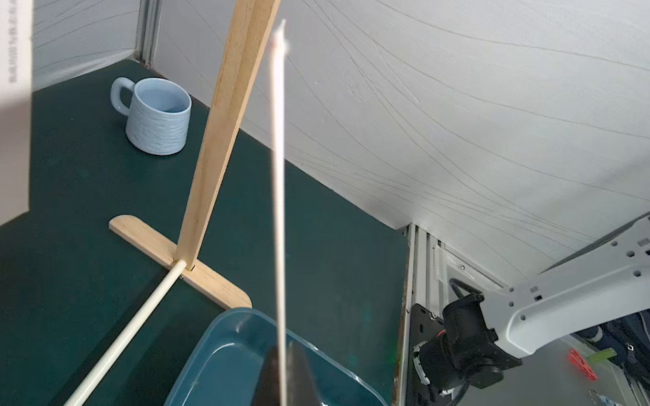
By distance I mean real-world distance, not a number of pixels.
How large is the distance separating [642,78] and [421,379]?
0.53 metres

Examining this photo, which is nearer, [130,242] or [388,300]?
[130,242]

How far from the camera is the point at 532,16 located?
0.52 meters

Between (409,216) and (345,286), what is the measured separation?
11.08 inches

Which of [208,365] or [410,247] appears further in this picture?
[410,247]

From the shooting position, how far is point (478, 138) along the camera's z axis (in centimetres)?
63.1

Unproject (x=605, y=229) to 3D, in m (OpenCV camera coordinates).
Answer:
(0.509, 0.043, 0.671)

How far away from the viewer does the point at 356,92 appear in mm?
638

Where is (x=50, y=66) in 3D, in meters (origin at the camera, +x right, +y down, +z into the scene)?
(-0.478, -0.223, 0.487)

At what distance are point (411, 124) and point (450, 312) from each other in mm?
328

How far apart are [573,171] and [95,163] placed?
80.3cm

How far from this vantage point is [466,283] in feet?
2.34

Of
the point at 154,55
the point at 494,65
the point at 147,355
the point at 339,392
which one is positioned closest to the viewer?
the point at 147,355

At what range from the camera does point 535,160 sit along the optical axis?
63.0cm

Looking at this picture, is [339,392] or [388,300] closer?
[339,392]

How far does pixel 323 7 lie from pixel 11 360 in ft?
2.08

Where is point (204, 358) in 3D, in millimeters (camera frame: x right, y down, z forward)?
(-137, 163, 353)

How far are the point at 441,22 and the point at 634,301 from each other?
0.42 metres

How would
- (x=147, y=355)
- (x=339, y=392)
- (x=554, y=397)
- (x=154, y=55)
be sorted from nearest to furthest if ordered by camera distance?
(x=147, y=355) < (x=339, y=392) < (x=554, y=397) < (x=154, y=55)

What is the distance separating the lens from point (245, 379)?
1.254 ft

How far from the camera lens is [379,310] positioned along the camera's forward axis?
0.56m

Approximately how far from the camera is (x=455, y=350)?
1.543ft

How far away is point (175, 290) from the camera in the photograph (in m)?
0.40
